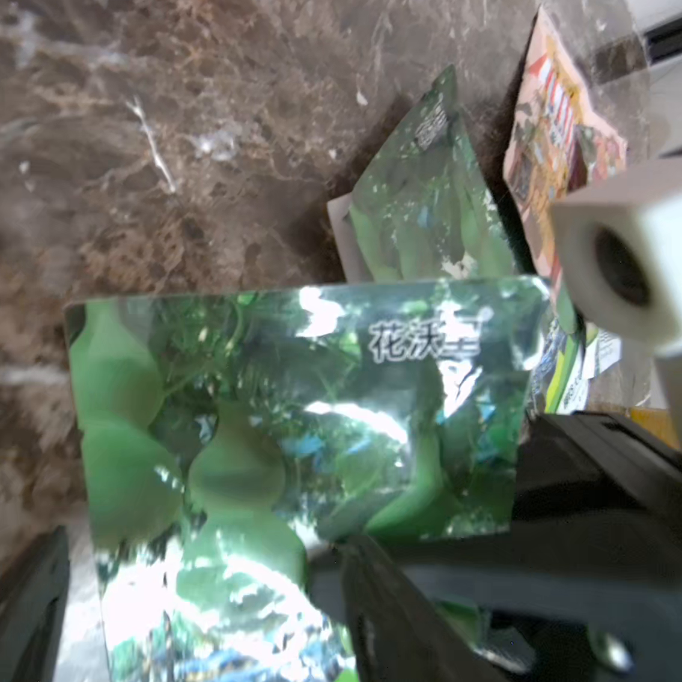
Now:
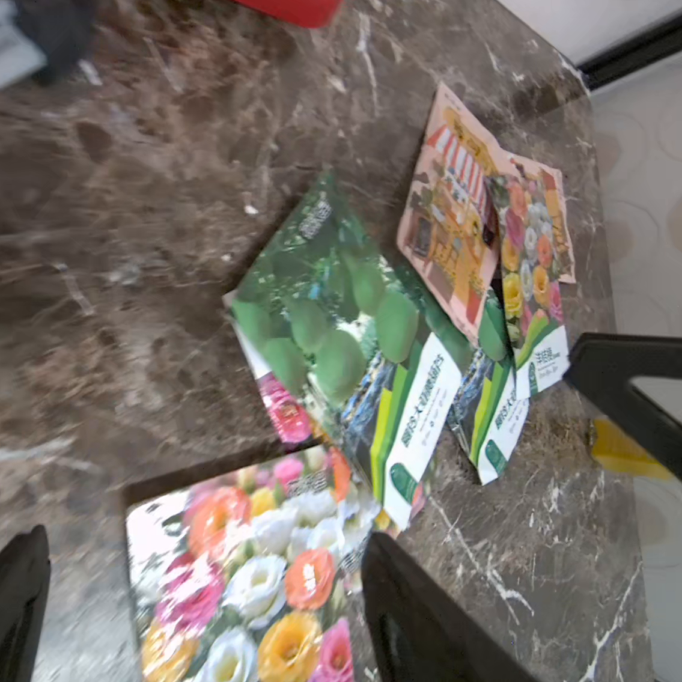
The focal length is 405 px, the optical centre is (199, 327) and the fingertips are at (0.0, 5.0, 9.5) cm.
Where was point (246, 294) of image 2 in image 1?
[360, 202]
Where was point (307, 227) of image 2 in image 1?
[422, 134]
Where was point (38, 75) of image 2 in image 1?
out of view
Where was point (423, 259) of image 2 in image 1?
[522, 204]
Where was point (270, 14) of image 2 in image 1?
out of view
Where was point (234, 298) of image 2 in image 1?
[346, 206]
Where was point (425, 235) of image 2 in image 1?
[525, 175]
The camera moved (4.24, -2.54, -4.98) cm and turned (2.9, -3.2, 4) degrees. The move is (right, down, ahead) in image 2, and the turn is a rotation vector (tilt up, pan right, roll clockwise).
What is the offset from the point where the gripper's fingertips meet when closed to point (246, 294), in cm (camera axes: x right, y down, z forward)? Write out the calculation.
In image 1: (360, 202)
Lens distortion: small
Corrected for the turn = (360, 202) rotated by (-2.9, 3.2, -4) degrees = (376, 210)
Disparity in x = 376 - 246 = 130 px
Pixels from centre = 376 - 199 = 177 px
Depth = (focal length * move right - pixels from centre * move ahead) / disparity = (405 * 4.24 - 177 * (-4.98)) / 130 = (1717.2 - (-881.46)) / 130 = 2598.66 / 130 = 20.0 cm
Right of the camera = (x - centre x) * depth / focal length = (246 - 199) * 20.0 / 405 = 2.3 cm
Down from the camera = (y - centre y) * depth / focal length = (294 - 327) * 20.0 / 405 = -1.6 cm
Offset = (right, down, depth) - fingertips = (2.3, -1.6, 20.0) - (0.0, 5.0, 9.5) = (2.3, -6.6, 10.5) cm
Between the fingers? no
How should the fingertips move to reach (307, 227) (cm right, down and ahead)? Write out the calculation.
In image 1: (422, 134)
Lens distortion: small
Corrected for the turn = (422, 134) rotated by (-2.9, 3.2, -4) degrees = (433, 137)
Disparity in x = 433 - 307 = 126 px
Pixels from centre = 433 - 199 = 234 px
Depth = (focal length * move right - pixels from centre * move ahead) / disparity = (405 * 4.24 - 234 * (-4.98)) / 126 = (1717.2 - (-1165.32)) / 126 = 2882.52 / 126 = 22.9 cm
Right of the camera ≈ 6.1 cm
Down from the camera ≈ -5.3 cm
Offset = (right, down, depth) - fingertips = (6.1, -5.3, 22.9) - (0.0, 5.0, 9.5) = (6.1, -10.3, 13.4) cm
Between the fingers? no
